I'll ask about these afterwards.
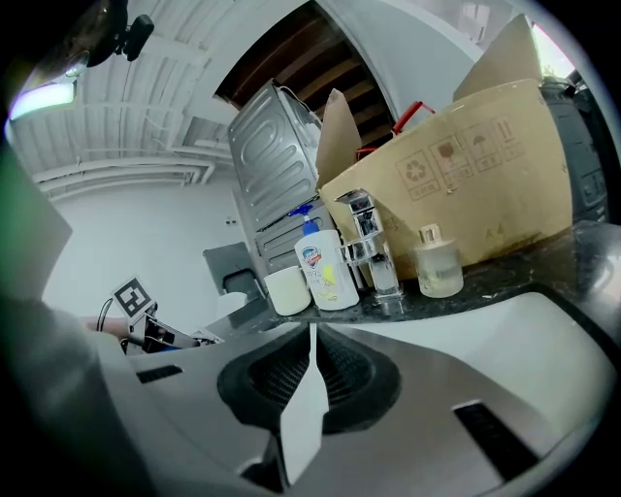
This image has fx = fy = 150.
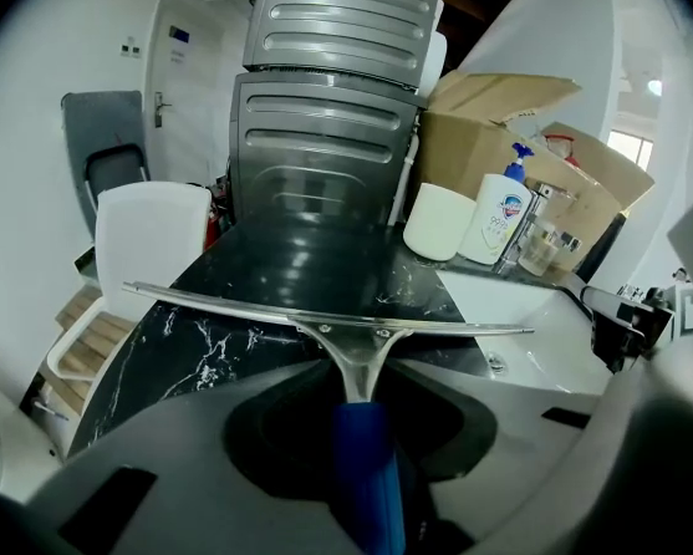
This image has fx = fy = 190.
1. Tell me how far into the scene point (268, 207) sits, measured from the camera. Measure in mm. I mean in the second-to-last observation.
Relative to the camera, point (268, 207) sits at a depth of 767 mm.
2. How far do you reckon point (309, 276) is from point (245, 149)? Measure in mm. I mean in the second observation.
The real-world distance between point (309, 276) and point (245, 149) is approximately 523 mm.
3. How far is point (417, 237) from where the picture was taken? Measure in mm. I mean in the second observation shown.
The image puts point (417, 237) at a depth of 250 mm.
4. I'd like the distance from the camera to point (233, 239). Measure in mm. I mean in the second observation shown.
Along the camera's viewing axis, point (233, 239) is 225 mm out.
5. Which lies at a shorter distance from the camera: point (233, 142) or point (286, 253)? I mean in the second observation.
Comparing point (233, 142) and point (286, 253), the smaller distance from the camera belongs to point (286, 253).
